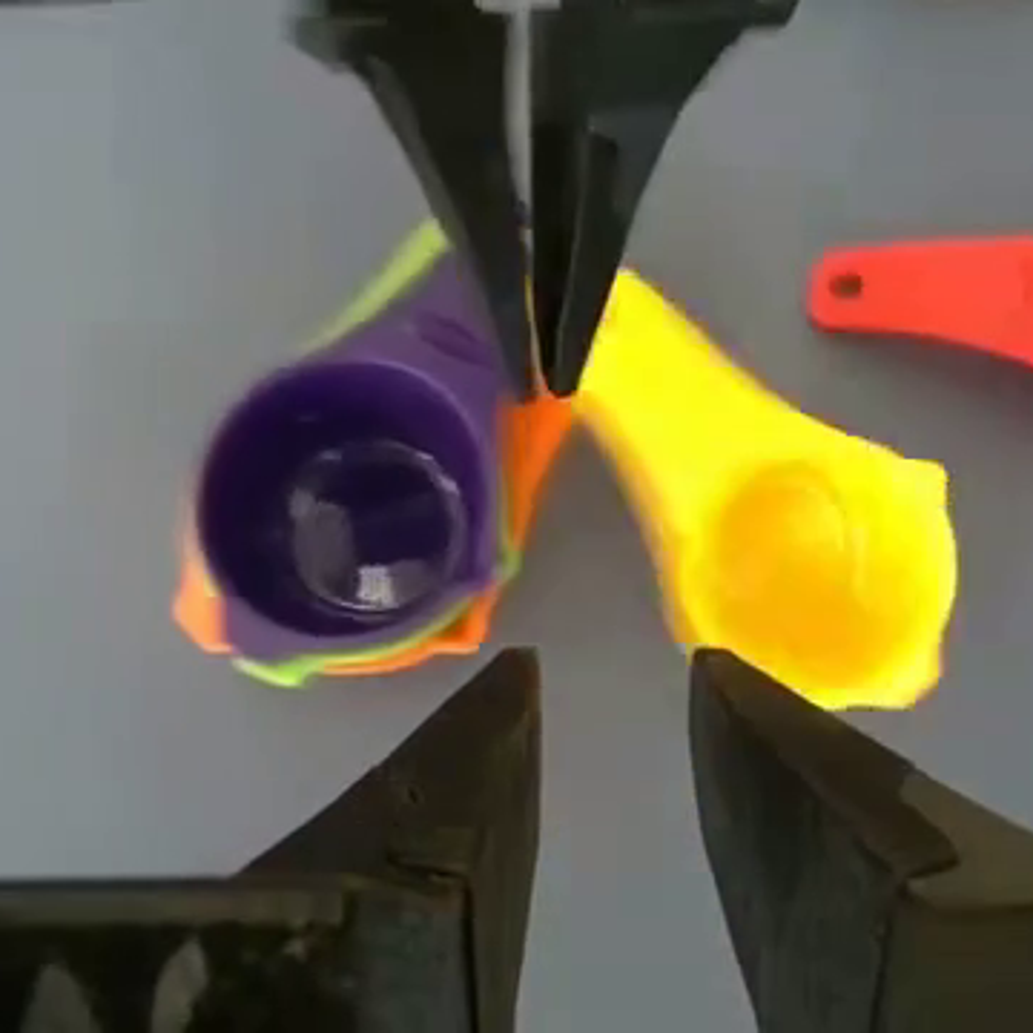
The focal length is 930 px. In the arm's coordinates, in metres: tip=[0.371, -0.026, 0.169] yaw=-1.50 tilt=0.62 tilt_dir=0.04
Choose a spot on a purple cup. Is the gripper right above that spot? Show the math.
Purple cup: pixel (340, 517)
Where the gripper would land: (557, 748)
Offset right in the image ≈ -0.061 m
Offset up in the image ≈ 0.059 m
Image right, in the arm's axes = (cos(yaw), sin(yaw)) = (cos(-1.50), sin(-1.50)) = (0.071, -0.997)
Image up, in the arm's axes = (-sin(yaw), cos(yaw)) = (0.997, 0.071)
Move = offset right × image right + offset up × image up = -0.061 × (0.071, -0.997) + 0.059 × (0.997, 0.071) = (0.054, 0.065) m
Target = tip + move = (0.371, -0.026) + (0.054, 0.065) = (0.425, 0.039) m
Distance to move = √(0.054² + 0.065²) = 0.085 m
Lined up (within 0.02 m)? 0.085 ≥ 0.02, so no
